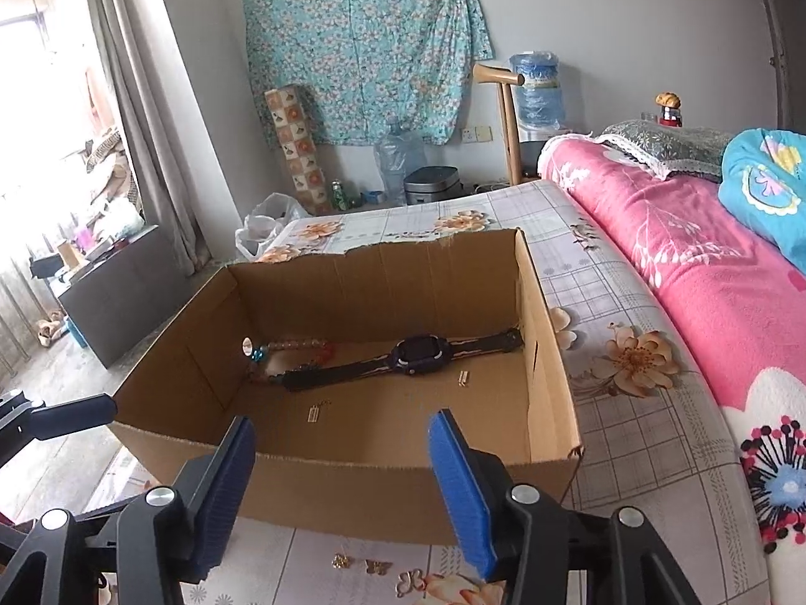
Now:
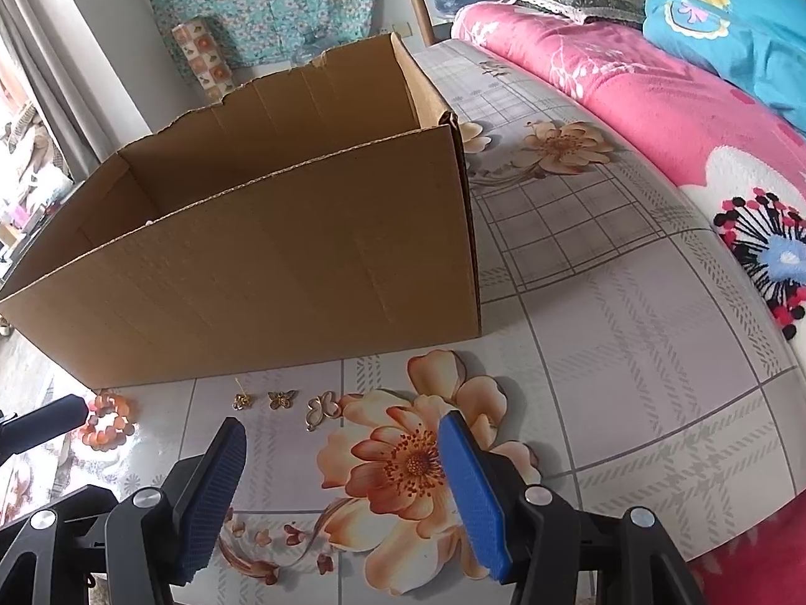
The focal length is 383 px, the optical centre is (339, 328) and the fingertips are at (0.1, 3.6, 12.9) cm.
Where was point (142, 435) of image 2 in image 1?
[237, 564]
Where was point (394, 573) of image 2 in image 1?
out of view
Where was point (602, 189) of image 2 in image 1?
[659, 417]
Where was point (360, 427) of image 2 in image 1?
[438, 600]
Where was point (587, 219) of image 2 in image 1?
[642, 448]
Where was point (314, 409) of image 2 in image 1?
[403, 581]
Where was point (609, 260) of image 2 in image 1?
[648, 491]
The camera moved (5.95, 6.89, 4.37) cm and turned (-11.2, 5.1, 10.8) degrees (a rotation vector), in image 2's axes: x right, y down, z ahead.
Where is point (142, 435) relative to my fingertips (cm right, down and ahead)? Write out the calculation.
Match in image 1: (237, 564)
Lens distortion: too large to triangulate
Depth ≈ 22.0 cm
Right of the camera ≈ -12.9 cm
Down from the camera ≈ 6.9 cm
Offset = (right, down, depth) − fingertips = (-12.9, 6.9, 22.0) − (0.1, 3.6, 12.9) = (-13.0, 3.3, 9.1) cm
Between the fingers? no
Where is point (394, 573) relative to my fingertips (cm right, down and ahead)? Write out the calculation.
Match in image 1: out of view, so can't triangulate
Depth ≈ 12.8 cm
Right of the camera ≈ 2.2 cm
Down from the camera ≈ 9.7 cm
Offset = (right, down, depth) − fingertips = (2.2, 9.7, 12.8) − (0.1, 3.6, 12.9) = (2.1, 6.1, -0.1) cm
Between the fingers? no
